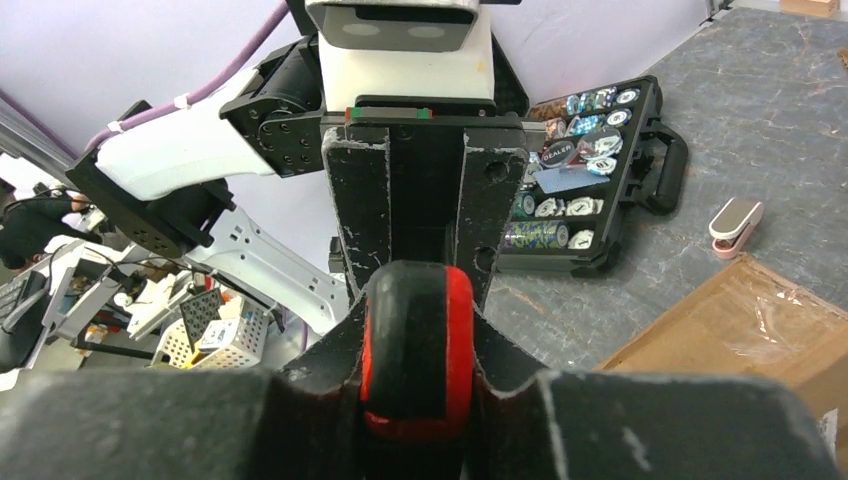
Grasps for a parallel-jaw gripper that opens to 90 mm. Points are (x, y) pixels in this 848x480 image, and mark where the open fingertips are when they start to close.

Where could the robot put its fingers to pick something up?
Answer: [[698, 233], [770, 241]]

